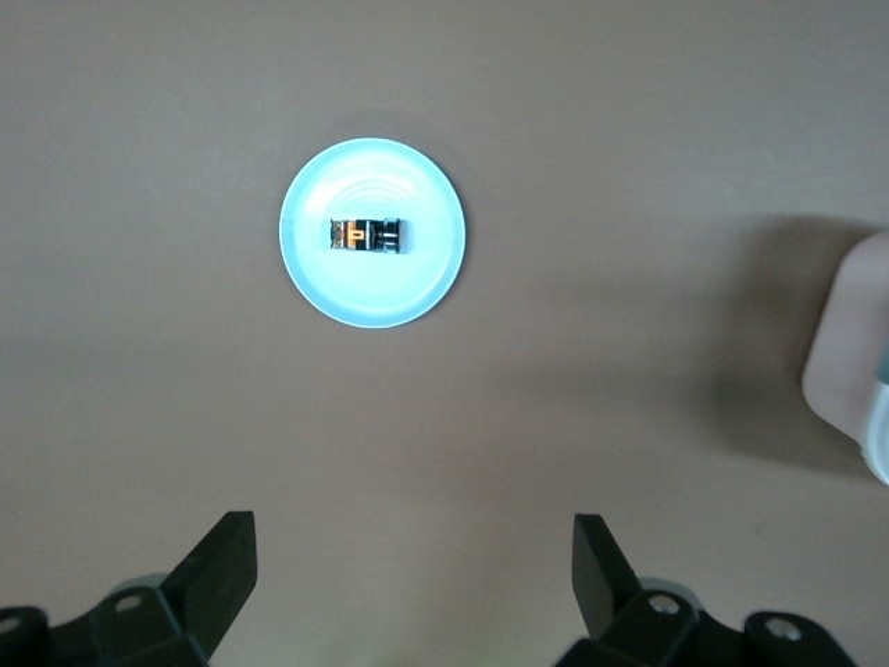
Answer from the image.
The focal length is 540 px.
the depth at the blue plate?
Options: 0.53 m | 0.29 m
0.53 m
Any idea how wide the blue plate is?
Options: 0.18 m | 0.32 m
0.18 m
